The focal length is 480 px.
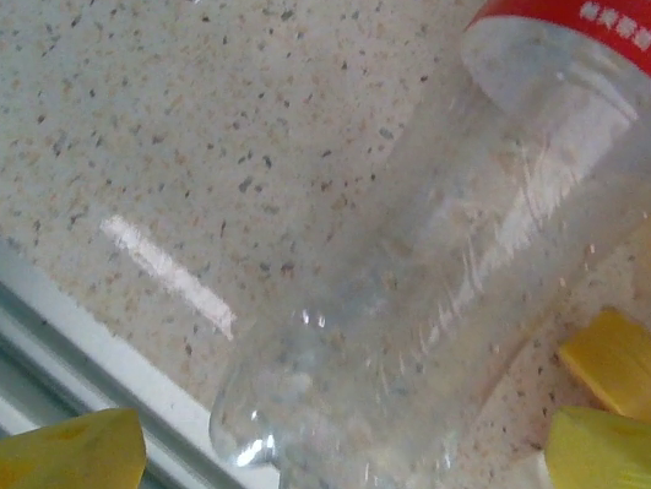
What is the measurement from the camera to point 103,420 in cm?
8.3

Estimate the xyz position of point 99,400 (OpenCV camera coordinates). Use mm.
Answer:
(-78, 54, 165)

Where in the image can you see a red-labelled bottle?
(433, 321)

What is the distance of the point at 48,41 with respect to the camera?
0.154m

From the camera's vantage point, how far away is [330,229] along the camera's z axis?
6.01 inches

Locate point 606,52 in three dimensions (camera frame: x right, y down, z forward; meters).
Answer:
(0.051, -0.035, 0.085)

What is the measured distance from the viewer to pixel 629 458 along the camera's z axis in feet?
0.221

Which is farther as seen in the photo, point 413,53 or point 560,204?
point 413,53

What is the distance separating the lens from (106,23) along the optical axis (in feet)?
0.500

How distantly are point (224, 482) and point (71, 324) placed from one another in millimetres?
75

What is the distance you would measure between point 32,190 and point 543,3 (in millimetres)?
157

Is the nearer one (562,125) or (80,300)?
(562,125)

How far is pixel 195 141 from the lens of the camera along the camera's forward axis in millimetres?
154

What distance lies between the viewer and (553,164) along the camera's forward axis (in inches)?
3.65

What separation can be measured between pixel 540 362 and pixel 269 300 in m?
0.089

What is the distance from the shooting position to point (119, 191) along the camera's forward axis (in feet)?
0.516

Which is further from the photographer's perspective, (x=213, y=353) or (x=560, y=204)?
(x=213, y=353)

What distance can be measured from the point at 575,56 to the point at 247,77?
96 mm
